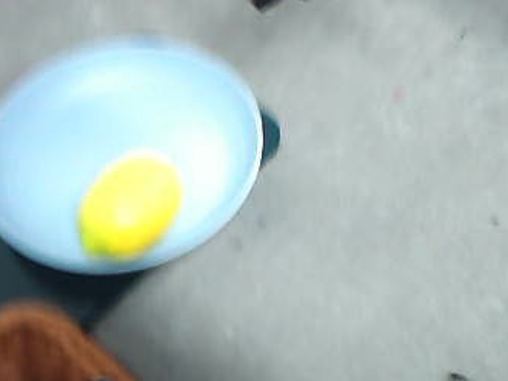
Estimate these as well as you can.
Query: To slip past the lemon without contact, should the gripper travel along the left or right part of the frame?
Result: right
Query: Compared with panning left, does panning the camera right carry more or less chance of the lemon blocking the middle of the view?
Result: less
